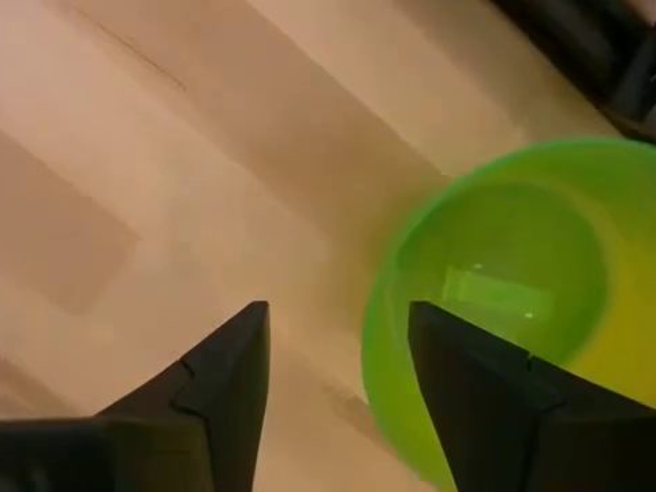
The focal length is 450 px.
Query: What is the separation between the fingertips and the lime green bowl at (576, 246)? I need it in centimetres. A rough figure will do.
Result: Approximately 12 cm
